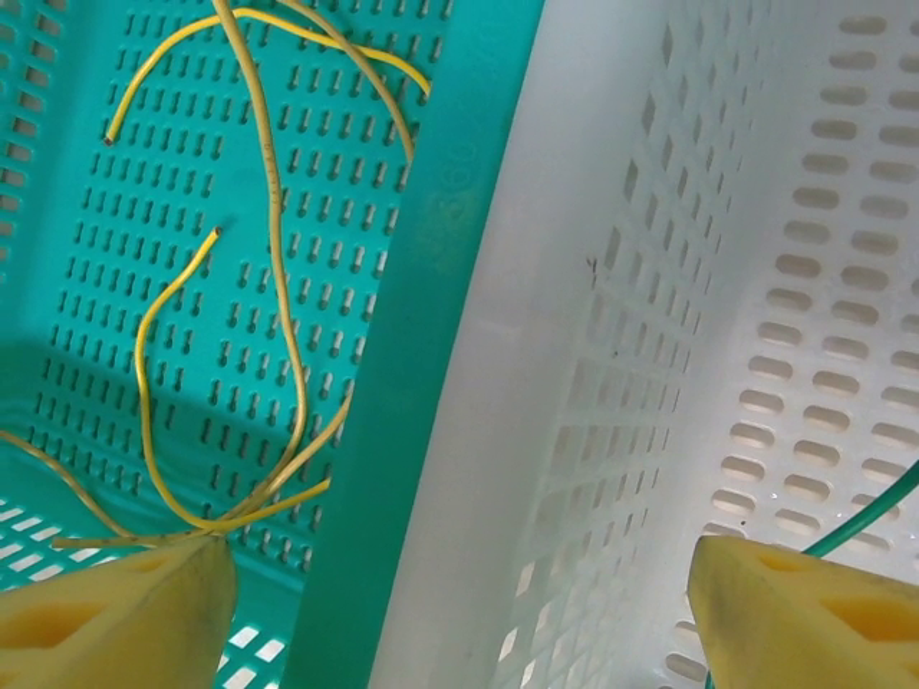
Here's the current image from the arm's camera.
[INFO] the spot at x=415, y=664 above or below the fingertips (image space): below
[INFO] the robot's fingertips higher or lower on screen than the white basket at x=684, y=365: lower
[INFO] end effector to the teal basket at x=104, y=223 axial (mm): 167
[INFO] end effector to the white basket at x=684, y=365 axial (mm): 58
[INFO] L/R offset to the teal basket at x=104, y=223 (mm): left by 149
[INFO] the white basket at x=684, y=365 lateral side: right
